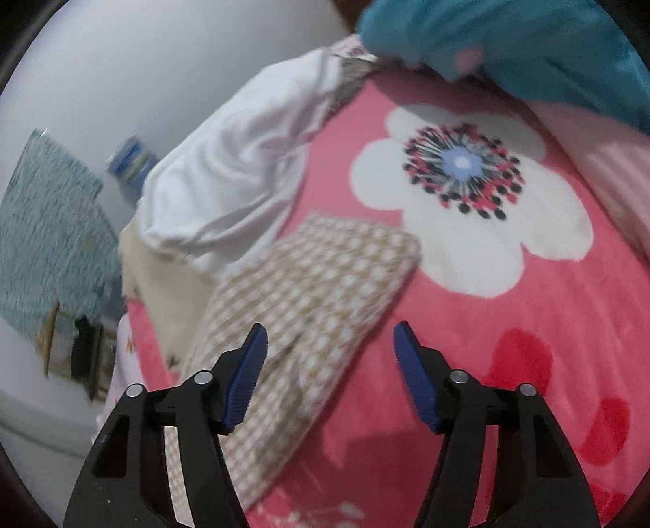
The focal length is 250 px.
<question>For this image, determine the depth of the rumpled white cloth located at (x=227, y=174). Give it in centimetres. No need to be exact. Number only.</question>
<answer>24</answer>
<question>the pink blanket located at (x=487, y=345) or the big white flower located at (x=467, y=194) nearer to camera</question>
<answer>pink blanket</answer>
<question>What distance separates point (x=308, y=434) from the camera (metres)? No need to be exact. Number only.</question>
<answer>0.15</answer>
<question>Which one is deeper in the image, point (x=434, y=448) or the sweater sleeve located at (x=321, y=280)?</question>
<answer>sweater sleeve located at (x=321, y=280)</answer>
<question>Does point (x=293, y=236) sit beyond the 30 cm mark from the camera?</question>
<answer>no</answer>
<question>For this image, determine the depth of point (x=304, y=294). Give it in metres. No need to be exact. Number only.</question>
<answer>0.18</answer>
